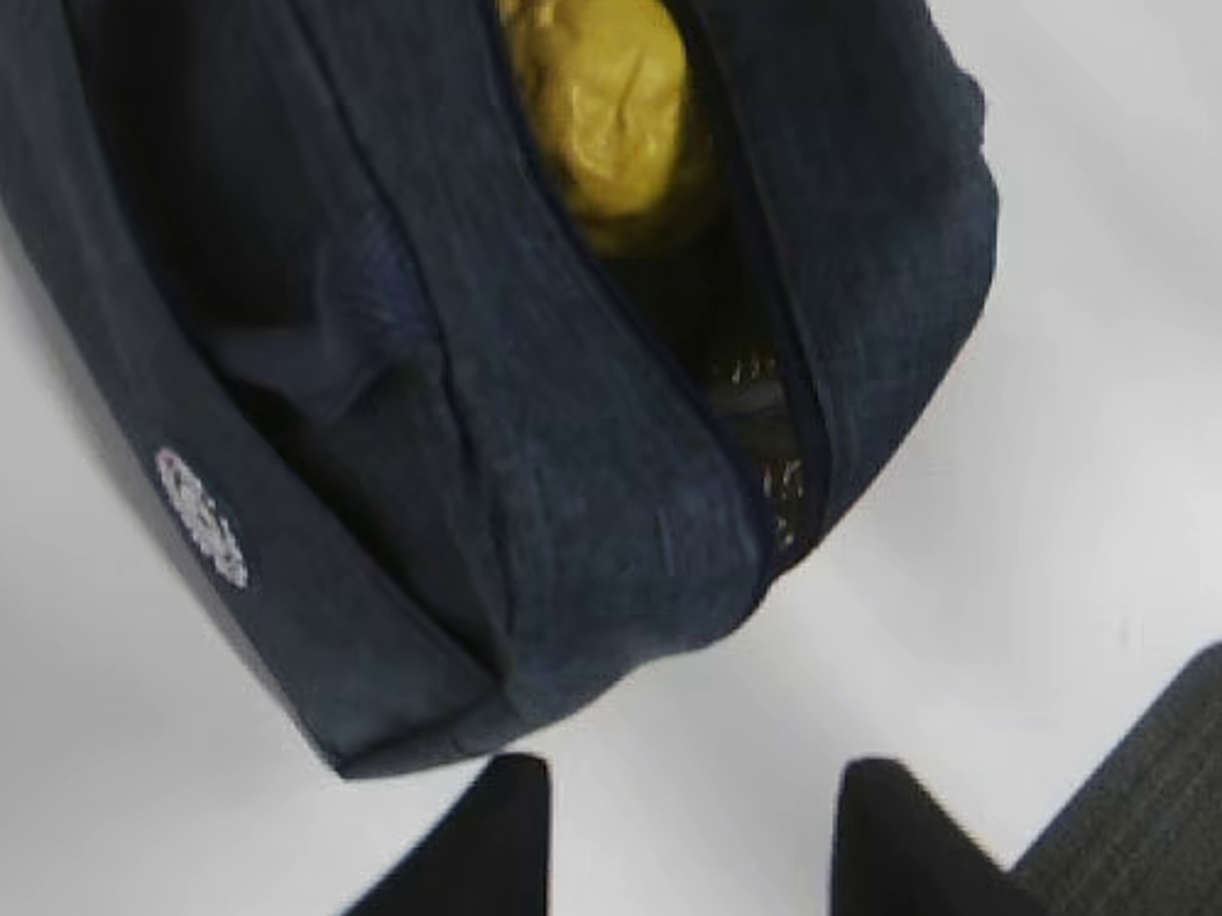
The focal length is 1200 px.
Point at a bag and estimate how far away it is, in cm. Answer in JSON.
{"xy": [481, 464], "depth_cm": 16.4}
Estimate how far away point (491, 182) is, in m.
0.172
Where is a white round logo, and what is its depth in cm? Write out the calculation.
Location: (192, 500)
Edge pixels: (160, 453), (246, 587)
Size in pixels = sqrt((246 - 160)**2 + (587 - 453)**2) = 159 px
Physical size ~ 3.3 cm
Depth = focal length * physical size / size in pixels = 1200 * 3.3 / 159 = 24.9 cm
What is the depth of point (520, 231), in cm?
17.3
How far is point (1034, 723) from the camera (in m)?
0.403
